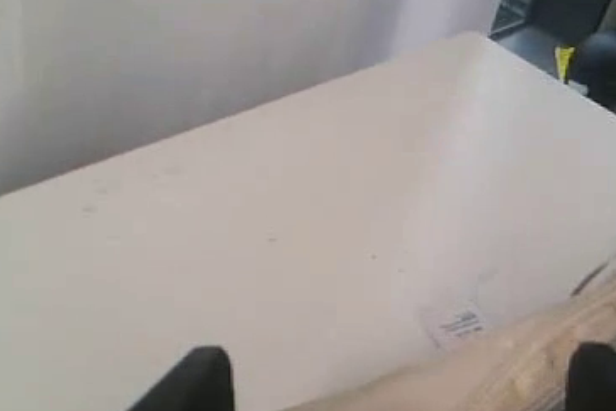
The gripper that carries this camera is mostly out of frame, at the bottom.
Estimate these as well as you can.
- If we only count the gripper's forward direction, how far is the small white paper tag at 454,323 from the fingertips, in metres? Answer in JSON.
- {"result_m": 0.385}
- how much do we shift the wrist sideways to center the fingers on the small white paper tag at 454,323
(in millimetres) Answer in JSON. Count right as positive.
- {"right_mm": 42}
